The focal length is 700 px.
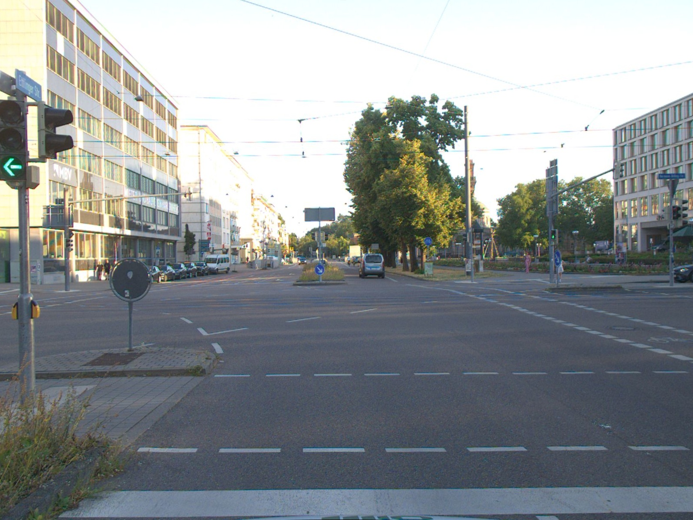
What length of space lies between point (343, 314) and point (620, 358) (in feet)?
29.2

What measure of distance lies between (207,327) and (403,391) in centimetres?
858

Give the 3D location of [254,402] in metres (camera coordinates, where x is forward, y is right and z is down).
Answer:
(7.80, -1.03, 1.52)

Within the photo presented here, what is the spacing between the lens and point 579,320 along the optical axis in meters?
17.0

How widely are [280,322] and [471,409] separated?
10.1 m

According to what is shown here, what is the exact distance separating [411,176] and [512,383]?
50272 millimetres

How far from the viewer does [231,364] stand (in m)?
10.7

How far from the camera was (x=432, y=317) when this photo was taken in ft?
59.5

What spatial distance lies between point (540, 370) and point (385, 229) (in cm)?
6487

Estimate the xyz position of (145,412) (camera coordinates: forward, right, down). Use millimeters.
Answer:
(7184, -2071, 1491)

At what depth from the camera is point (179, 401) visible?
25.6 feet

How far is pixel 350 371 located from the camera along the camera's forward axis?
1009cm

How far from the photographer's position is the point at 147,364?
1003 cm

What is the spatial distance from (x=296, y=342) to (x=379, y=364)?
10.1ft

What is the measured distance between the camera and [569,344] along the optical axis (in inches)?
511

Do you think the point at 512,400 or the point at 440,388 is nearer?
the point at 512,400

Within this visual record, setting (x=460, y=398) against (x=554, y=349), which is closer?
(x=460, y=398)

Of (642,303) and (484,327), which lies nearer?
(484,327)

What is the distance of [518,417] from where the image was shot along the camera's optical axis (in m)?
7.09

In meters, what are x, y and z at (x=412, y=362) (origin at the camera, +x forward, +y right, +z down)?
(10.86, 1.03, 1.52)

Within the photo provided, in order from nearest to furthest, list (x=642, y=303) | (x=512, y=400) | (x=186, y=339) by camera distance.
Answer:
(x=512, y=400)
(x=186, y=339)
(x=642, y=303)

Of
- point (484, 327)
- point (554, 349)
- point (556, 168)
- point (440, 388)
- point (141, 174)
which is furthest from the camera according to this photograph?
point (141, 174)

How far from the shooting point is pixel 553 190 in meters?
43.9
